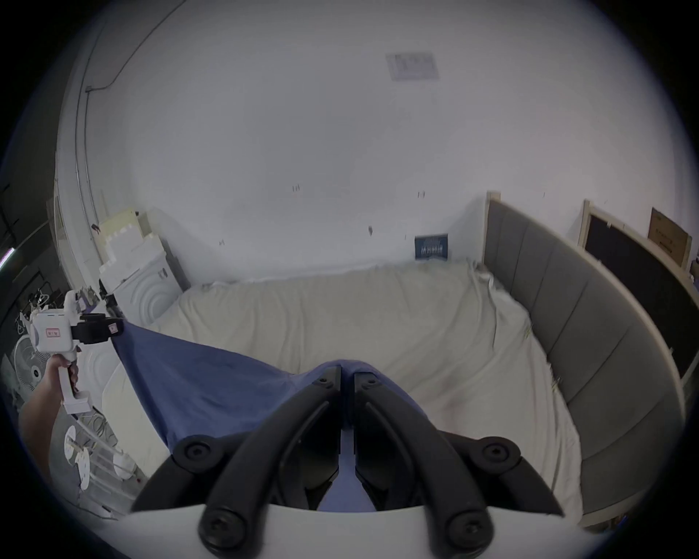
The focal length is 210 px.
what depth is pixel x=368, y=176 at
(Unit: inches)
Answer:
Depth: 35.3 inches.
what depth is pixel x=202, y=233 at
(Unit: inches)
Answer:
Depth: 46.8 inches.
what depth is pixel x=176, y=292 at
(Unit: inches)
Answer:
Depth: 51.1 inches.
what depth is pixel x=215, y=133 at
(Unit: inches)
Answer:
Depth: 32.3 inches.
what depth is pixel x=334, y=239 at
(Unit: inches)
Answer:
Depth: 42.9 inches.
what depth is pixel x=501, y=323 at
(Unit: inches)
Answer:
Depth: 20.5 inches.
